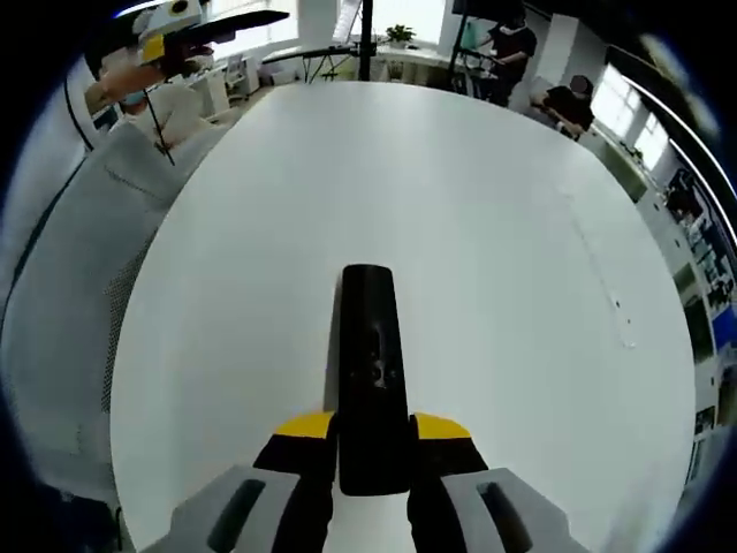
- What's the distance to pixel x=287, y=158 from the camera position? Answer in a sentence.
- In this image, the depth of pixel x=287, y=158 is roughly 27.5 cm.
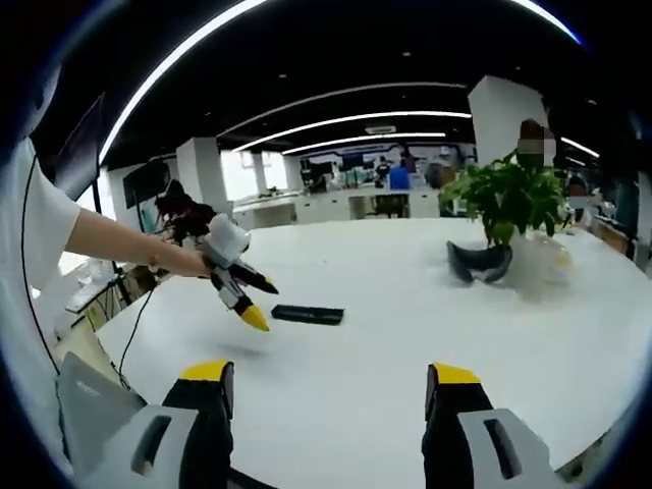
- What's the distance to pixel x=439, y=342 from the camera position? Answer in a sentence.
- In this image, the depth of pixel x=439, y=342 is roughly 29.3 cm.
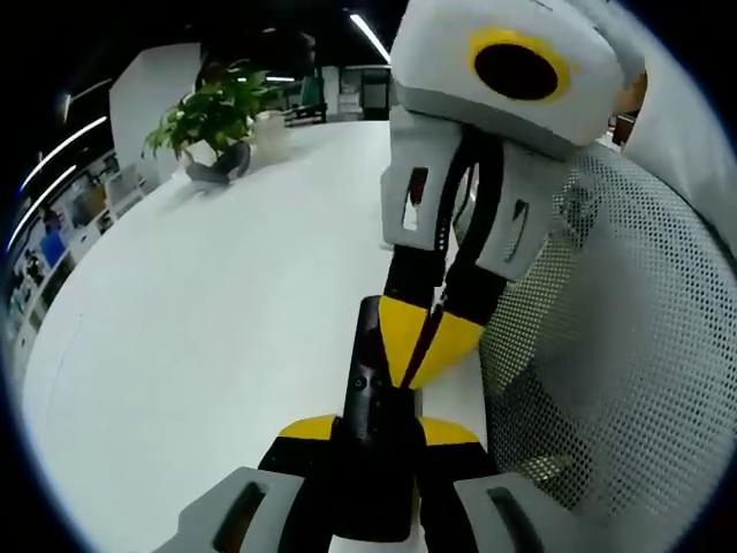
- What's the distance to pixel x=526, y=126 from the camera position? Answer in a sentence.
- In this image, the depth of pixel x=526, y=126 is roughly 6.1 cm.
